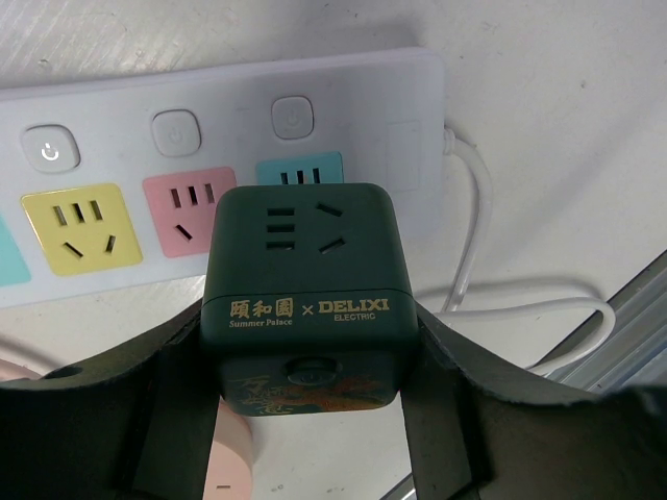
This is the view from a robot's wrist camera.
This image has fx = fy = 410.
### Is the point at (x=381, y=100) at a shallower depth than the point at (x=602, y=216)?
Yes

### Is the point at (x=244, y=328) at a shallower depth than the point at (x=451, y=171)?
Yes

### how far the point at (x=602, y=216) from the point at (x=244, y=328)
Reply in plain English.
Between the point at (x=602, y=216) and the point at (x=244, y=328), the distance is 0.232 m.

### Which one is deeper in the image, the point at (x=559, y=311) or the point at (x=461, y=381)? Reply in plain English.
Of the point at (x=461, y=381) and the point at (x=559, y=311), the one sitting further away is the point at (x=559, y=311).

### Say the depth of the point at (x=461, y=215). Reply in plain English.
The camera sees the point at (x=461, y=215) at a depth of 0.217 m.

